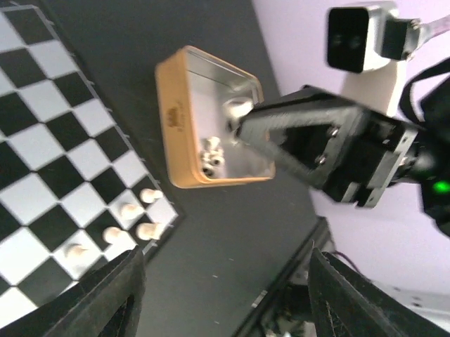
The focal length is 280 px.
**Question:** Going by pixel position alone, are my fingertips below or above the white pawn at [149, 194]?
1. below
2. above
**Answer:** 1

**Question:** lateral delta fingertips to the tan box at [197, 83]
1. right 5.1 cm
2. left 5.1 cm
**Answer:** 2

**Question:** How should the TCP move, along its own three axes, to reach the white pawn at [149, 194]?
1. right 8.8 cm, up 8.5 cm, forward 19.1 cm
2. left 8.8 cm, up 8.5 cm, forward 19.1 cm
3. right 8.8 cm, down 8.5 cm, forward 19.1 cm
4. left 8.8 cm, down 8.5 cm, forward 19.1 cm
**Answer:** 4

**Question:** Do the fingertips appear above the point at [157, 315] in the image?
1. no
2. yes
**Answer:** 2

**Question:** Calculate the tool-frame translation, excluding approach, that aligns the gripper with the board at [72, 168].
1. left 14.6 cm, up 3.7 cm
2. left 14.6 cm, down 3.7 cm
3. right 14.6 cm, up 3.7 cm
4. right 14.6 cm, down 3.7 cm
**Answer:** 2

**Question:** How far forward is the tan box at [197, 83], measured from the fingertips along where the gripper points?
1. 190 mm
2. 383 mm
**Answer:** 2

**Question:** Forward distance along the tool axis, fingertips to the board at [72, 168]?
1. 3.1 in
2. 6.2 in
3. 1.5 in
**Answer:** 2

